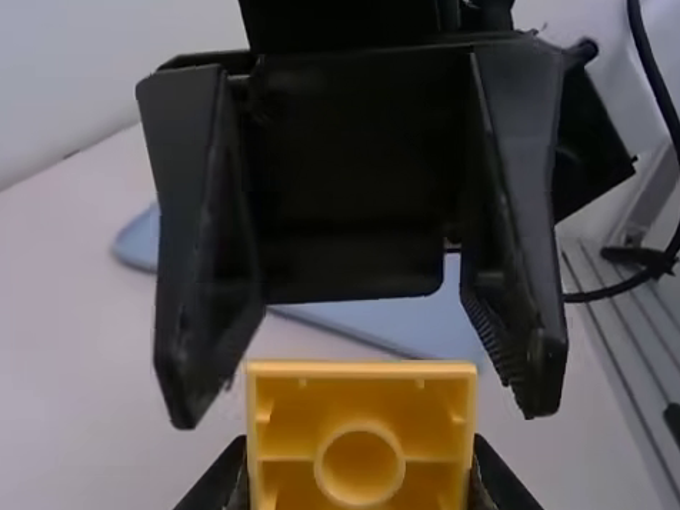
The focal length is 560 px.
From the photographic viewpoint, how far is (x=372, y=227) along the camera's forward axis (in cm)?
15.7

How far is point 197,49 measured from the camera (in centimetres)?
95.4

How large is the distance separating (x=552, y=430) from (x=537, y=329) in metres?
0.47

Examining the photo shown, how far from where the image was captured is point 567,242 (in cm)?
77.1

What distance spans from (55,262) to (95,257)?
3.5 cm

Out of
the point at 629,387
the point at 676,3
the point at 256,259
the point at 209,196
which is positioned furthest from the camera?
the point at 629,387

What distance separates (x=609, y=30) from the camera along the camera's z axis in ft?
0.70

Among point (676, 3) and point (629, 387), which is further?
point (629, 387)

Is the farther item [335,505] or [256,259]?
[256,259]

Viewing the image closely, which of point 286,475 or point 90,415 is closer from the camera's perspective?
point 286,475

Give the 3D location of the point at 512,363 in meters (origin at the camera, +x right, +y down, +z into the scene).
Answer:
(0.030, 0.019, 0.096)

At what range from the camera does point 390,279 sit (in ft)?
0.52

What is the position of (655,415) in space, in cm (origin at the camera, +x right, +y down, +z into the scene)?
(29.2, 14.8, 50.7)

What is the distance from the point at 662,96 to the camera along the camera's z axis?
218 mm

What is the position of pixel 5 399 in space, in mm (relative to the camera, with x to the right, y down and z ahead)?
(-220, 95, 363)

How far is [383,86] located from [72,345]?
372mm

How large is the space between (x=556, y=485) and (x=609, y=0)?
1.185ft

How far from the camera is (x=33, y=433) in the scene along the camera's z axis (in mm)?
346

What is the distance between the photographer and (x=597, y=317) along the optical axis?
0.64 m

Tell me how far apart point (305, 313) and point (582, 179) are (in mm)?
343

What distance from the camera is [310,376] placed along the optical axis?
0.256 ft

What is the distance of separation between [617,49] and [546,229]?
0.16m

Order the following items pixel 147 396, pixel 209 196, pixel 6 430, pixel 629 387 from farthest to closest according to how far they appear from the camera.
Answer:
pixel 629 387
pixel 147 396
pixel 6 430
pixel 209 196
